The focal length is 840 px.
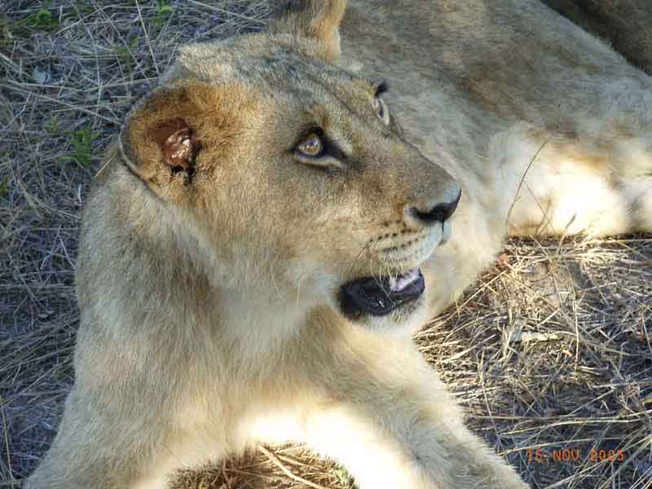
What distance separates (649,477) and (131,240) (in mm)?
1945

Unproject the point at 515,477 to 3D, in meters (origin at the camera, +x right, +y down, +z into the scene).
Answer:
(0.67, 0.82, 2.96)

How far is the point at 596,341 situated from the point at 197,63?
79.1 inches

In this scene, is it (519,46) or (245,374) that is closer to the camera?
(245,374)

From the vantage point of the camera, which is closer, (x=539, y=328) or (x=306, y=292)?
(x=306, y=292)

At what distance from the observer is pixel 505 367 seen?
350 centimetres

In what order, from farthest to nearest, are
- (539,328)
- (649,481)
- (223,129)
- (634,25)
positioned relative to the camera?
(634,25)
(539,328)
(649,481)
(223,129)

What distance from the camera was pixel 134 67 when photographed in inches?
198

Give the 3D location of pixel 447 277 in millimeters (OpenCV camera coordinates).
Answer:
(525, 143, 3639)

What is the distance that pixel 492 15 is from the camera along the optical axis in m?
4.28

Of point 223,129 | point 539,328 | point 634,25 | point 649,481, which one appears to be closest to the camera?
point 223,129

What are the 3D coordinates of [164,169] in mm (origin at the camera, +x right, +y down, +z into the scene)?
(-452, -211, 2344)

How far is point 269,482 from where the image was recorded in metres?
3.27

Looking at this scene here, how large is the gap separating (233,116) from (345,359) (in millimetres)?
1068

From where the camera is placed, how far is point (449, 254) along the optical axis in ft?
11.9

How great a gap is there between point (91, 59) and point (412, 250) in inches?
128

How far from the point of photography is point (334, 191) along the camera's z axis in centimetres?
246

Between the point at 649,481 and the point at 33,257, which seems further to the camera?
the point at 33,257

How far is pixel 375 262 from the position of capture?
8.24ft

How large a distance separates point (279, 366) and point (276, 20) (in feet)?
4.06

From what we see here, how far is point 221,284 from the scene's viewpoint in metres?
2.64

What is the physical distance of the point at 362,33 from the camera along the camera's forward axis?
393 centimetres

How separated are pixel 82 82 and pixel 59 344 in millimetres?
1802
